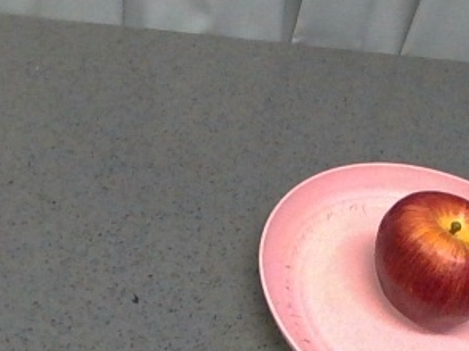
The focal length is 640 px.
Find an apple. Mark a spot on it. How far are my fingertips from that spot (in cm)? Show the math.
Where the fingertips would meet: at (255, 214), depth ≈ 10.2 cm
Apple: at (441, 248), depth ≈ 38.0 cm
Forward = object depth - fingertip depth = 38.0 - 10.2 = 27.8 cm
Right of the fingertips ≈ 14.0 cm
Down from the fingertips ≈ 7.1 cm
Total distance = sqrt(forward^2 + right^2 + down^2) = sqrt(27.8^2 + 14.0^2 + 7.1^2) = 31.9 cm
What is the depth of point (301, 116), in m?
0.618
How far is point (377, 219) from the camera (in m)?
0.488
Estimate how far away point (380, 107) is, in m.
0.639
